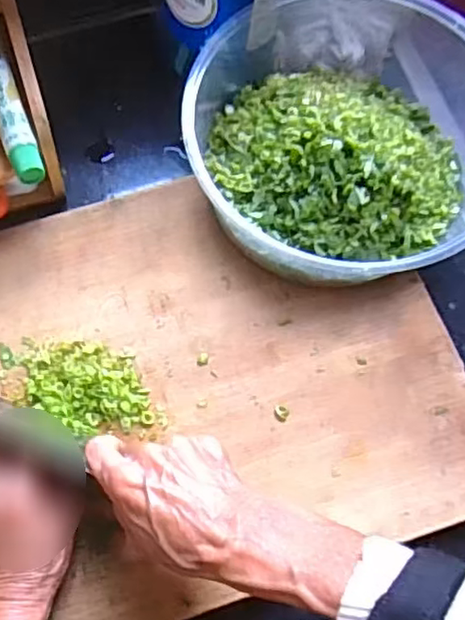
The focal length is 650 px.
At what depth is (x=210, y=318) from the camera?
511 millimetres

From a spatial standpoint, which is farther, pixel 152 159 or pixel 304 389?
pixel 152 159

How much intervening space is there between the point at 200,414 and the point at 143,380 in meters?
0.051

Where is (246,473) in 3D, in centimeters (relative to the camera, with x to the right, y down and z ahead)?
(0.9, 12.0, 46.9)

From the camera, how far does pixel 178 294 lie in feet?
1.688

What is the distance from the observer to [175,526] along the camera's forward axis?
0.337 m

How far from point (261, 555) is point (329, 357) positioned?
0.216 metres

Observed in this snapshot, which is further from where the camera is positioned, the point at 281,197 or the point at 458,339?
the point at 458,339

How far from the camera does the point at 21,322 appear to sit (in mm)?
492

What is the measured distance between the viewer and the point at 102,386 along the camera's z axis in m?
0.463

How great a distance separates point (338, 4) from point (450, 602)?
0.475 m

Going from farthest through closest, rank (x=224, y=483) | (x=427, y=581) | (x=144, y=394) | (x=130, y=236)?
(x=130, y=236), (x=144, y=394), (x=224, y=483), (x=427, y=581)

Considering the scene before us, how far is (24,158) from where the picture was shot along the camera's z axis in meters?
0.457

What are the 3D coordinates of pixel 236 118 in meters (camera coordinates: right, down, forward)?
(0.001, -0.153, 0.534)

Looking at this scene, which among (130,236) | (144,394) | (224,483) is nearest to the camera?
(224,483)

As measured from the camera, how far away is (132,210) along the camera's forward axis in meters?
0.538

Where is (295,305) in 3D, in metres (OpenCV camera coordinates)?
(0.048, -0.002, 0.522)

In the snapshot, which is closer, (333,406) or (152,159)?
(333,406)

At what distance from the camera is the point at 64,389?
46.6 cm

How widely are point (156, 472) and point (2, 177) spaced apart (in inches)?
10.28

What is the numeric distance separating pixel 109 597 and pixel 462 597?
24.0 cm

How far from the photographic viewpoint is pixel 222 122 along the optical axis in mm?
537

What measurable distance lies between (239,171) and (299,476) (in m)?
0.233
